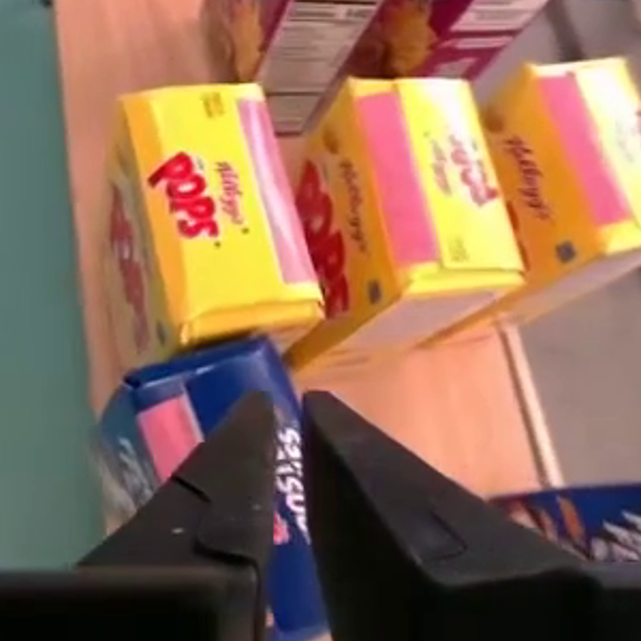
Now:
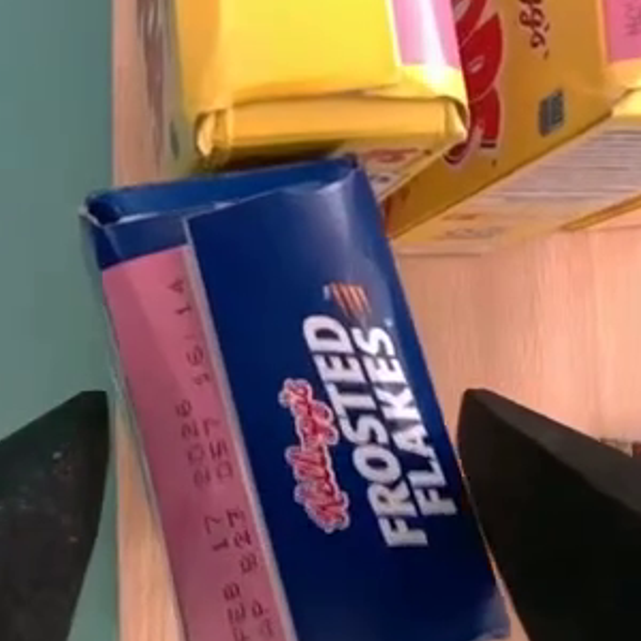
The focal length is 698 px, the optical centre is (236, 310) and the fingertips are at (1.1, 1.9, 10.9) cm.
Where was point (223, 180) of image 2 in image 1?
[197, 357]
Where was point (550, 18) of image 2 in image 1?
[366, 237]
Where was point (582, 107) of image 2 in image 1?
[388, 290]
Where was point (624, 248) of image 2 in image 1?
[467, 356]
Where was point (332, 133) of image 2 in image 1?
[251, 324]
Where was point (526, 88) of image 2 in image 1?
[360, 275]
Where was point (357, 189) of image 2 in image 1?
[269, 353]
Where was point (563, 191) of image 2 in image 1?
[395, 332]
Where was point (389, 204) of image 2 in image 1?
[290, 353]
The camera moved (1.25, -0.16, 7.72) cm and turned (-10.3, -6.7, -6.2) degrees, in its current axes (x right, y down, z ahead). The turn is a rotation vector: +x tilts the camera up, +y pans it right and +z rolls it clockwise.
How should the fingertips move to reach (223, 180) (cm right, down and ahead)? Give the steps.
Match in image 1: (197, 357)
Lens distortion: small
With the camera's turn undone = (197, 357) rotated by (10.3, 6.7, 6.2) degrees = (281, 231)
Shift in x = 281 − 223 = 58 px
Pixels from centre = 281 − 236 = 45 px
Depth = (focal length × move right − pixels from centre × move ahead) ÷ shift = (698 × 1.25 − 45 × 7.72) ÷ 58 = (872.5 − 347.4) ÷ 58 = 525.1 ÷ 58 = 9.1 cm
Right of the camera = (x − centre x) × depth ÷ focal length = (223 − 236) × 9.1 ÷ 698 = -0.2 cm
Down from the camera = (y − centre y) × depth ÷ focal length = (180 − 310) × 9.1 ÷ 698 = -1.7 cm
Offset = (right, down, depth) − fingertips = (-0.2, -1.7, 9.1) − (1.1, 1.9, 10.9) = (-1.3, -3.6, -1.8) cm
Would the fingertips close on that exact spot? no
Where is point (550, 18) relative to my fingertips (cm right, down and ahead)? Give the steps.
Match in image 1: (366, 237)
Lens distortion: small
With the camera's turn undone = (366, 237) rotated by (10.3, 6.7, 6.2) degrees = (474, 122)
Shift in y = 122 − 18 = 104 px
Pixels from centre = 122 − 310 = -188 px
Depth = (focal length × move down − pixels from centre × move ahead) ÷ shift = (698 × (-0.16) − (-188) × 7.72) ÷ 104 = (-111.68 − (-1451.36)) ÷ 104 = 1339.68 ÷ 104 = 12.9 cm
Right of the camera = (x − centre x) × depth ÷ focal length = (550 − 236) × 12.9 ÷ 698 = 5.8 cm
Down from the camera = (y − centre y) × depth ÷ focal length = (18 − 310) × 12.9 ÷ 698 = -5.4 cm
Offset = (right, down, depth) − fingertips = (5.8, -5.4, 12.9) − (1.1, 1.9, 10.9) = (4.7, -7.3, 2.0) cm
Would the fingertips close on that exact spot? no
